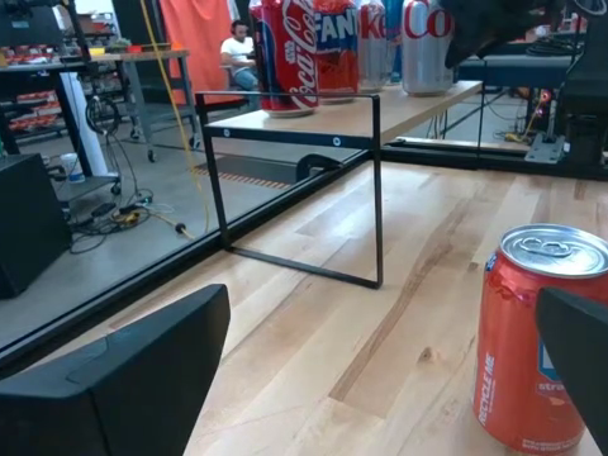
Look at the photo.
Between the spot at pixel (47, 285) and the spot at pixel (513, 265), the one lying at greater depth is the spot at pixel (47, 285).
The depth of the spot at pixel (22, 171) minus the depth of the spot at pixel (497, 300) comes out to 2.11 meters.
The camera is separated from the spot at pixel (84, 207) by 3.20 meters.
In camera coordinates, the spot at pixel (441, 326) has a depth of 0.34 meters.
Between the spot at pixel (195, 81) and the spot at pixel (513, 265), the distance is 5.42 meters.
From where the picture was taken, the spot at pixel (195, 81) is about 5.12 meters away.
Measured in 3D, the distance from the spot at pixel (441, 326) to the spot at pixel (47, 285) is 2.38 meters.
